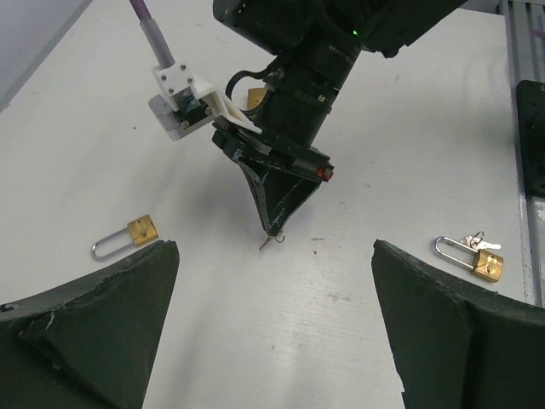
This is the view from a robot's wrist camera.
end effector lateral offset to the brass padlock at (487, 266)	Right 23.4 cm.
fingertips to the brass padlock at (487, 266) along approach axis	10.4 cm.
